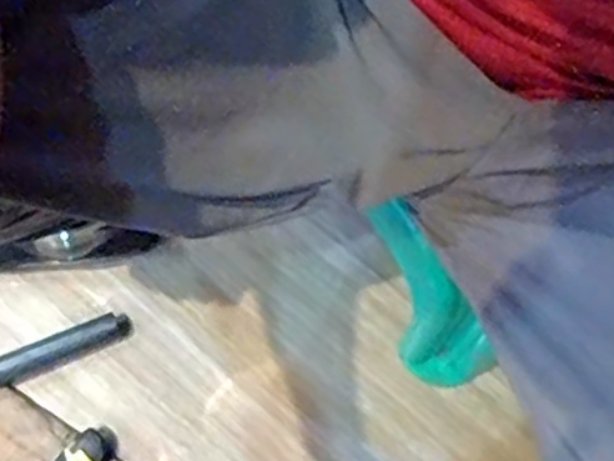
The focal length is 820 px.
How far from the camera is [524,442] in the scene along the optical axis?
76.6 cm

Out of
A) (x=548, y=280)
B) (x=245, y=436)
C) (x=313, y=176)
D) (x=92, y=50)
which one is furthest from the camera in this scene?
(x=245, y=436)

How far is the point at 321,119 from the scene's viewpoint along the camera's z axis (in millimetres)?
488

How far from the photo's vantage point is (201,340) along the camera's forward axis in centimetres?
80.4

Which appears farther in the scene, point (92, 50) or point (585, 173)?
point (585, 173)

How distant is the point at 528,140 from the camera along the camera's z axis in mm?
429

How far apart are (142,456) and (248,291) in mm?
188

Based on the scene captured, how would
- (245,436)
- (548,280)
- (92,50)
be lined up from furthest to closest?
(245,436), (548,280), (92,50)

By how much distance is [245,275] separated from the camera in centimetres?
82.4

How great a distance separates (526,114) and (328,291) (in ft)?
1.405

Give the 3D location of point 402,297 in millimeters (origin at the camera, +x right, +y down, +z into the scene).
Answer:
(95, 67, 827)

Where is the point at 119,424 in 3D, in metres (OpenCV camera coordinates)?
(-0.181, 0.186, 0.778)

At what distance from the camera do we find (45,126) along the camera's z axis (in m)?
0.396

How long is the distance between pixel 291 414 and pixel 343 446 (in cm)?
5.8

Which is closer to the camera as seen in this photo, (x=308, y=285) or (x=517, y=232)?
(x=517, y=232)

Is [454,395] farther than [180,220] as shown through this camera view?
Yes

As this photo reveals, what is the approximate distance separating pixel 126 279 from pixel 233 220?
0.354 meters

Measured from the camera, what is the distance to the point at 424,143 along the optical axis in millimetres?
464

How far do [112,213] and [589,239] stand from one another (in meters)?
0.254

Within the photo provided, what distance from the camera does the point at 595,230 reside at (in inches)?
17.43

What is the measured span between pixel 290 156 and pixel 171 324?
1.228 feet

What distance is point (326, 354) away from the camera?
2.642ft

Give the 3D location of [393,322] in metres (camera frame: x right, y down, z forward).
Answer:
(0.085, 0.091, 0.818)
